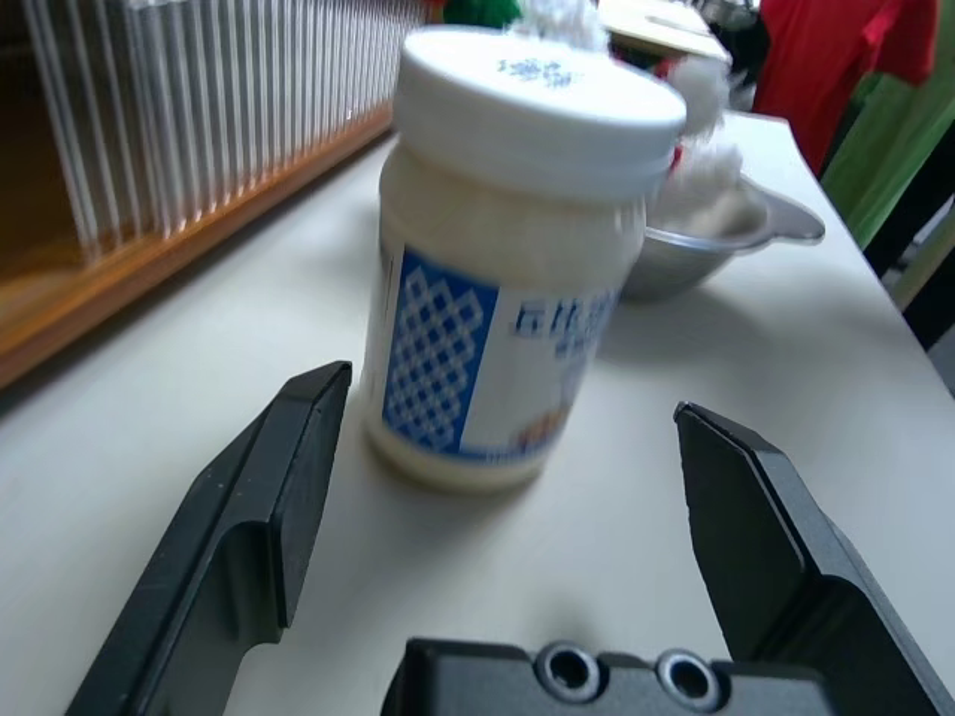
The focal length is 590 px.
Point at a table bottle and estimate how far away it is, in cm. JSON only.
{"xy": [514, 269], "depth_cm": 11.7}
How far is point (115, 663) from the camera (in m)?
0.055
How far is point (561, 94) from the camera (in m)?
0.105
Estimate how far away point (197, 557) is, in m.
0.064
